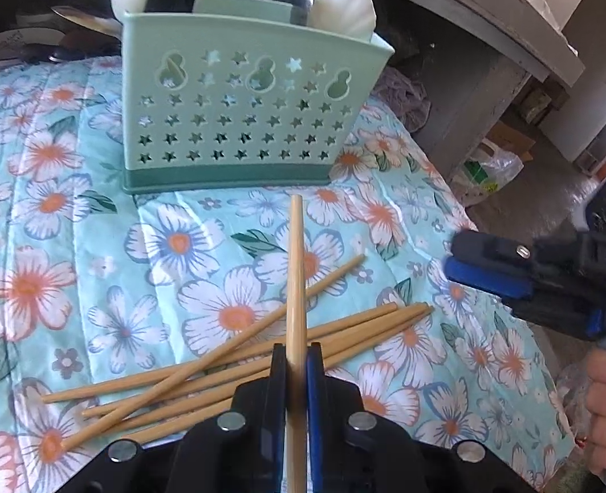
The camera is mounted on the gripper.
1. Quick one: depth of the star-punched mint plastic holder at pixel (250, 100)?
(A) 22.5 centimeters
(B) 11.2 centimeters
A
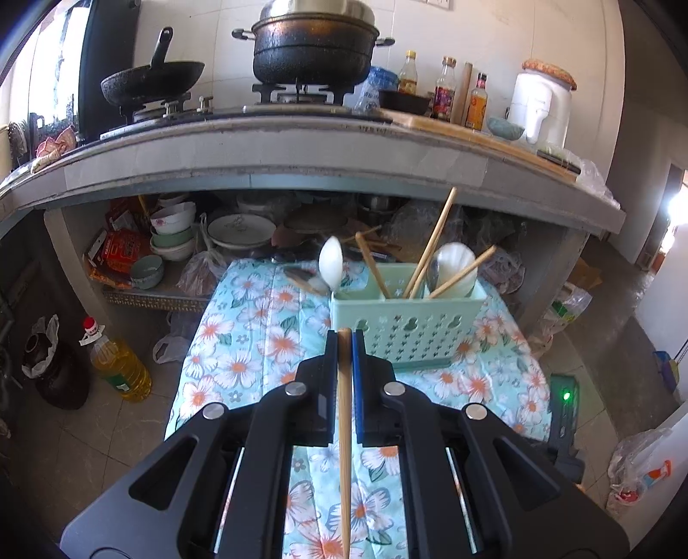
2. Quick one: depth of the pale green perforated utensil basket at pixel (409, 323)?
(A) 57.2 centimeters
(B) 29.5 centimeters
B
